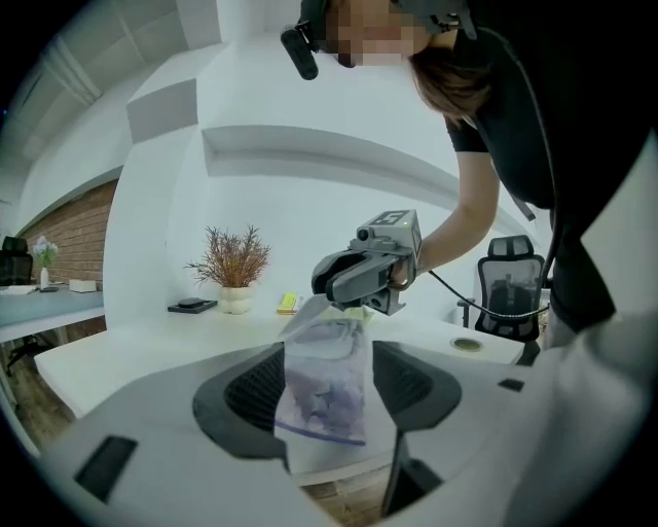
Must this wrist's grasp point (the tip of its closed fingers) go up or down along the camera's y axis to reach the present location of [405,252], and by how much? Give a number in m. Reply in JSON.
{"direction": "up", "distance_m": 0.070}

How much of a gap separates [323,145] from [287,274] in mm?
611

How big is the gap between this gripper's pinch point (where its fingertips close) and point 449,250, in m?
0.275

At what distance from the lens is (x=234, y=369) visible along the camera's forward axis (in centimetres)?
6.6

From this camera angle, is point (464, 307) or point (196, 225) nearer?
point (196, 225)

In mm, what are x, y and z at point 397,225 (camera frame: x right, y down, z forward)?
(96, -55, 204)

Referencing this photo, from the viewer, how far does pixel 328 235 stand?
688 mm

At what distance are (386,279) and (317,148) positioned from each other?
74.1 cm

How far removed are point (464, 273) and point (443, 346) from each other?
3.631 ft

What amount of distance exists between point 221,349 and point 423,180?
1.205 metres

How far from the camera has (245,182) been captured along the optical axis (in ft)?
1.954

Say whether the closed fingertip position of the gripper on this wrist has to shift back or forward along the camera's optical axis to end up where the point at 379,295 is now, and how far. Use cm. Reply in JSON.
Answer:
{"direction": "forward", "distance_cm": 12.0}

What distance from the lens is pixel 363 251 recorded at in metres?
0.228

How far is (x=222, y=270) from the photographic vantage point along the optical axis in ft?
1.318

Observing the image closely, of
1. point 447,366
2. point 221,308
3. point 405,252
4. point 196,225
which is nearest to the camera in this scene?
point 447,366

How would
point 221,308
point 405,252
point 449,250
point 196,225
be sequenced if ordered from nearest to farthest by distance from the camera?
point 405,252 → point 449,250 → point 221,308 → point 196,225

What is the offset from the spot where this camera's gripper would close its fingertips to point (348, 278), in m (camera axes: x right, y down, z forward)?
(0.010, -0.040, 0.038)

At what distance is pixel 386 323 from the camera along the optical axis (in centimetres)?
38.6

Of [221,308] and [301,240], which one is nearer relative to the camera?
[221,308]

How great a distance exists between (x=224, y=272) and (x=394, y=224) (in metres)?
0.451

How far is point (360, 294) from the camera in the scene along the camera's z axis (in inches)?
6.18

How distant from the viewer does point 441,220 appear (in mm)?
868

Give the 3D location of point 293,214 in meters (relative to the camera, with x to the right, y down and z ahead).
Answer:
(-0.155, -0.220, 0.650)

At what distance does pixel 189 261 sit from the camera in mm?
481

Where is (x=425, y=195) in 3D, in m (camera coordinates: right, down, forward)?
(0.600, -0.438, 0.835)

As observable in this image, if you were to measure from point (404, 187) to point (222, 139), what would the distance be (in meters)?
0.961

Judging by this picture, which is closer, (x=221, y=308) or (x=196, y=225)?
(x=221, y=308)
